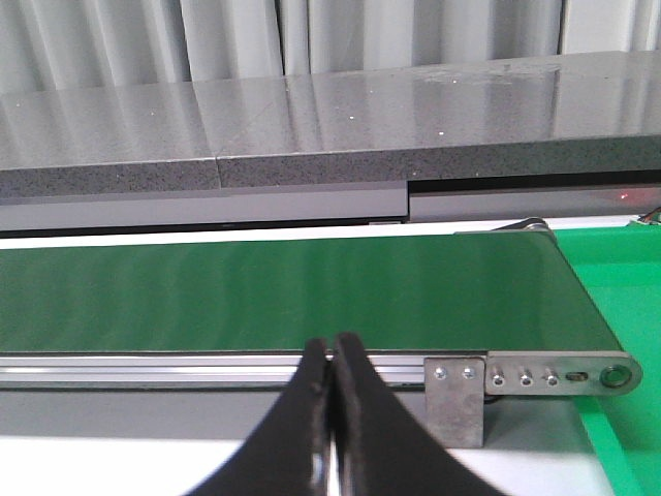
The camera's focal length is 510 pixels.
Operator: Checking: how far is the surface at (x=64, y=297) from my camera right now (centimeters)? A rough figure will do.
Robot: Around 39cm.
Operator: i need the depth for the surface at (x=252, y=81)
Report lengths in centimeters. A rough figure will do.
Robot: Around 113cm.
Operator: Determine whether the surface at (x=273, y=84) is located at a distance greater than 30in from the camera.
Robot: Yes.
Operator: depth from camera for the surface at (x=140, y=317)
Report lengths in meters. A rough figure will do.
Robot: Around 0.35m.
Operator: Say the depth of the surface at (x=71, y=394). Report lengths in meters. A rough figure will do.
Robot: Around 0.40m.
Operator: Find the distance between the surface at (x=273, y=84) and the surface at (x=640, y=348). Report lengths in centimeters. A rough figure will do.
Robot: Around 87cm.
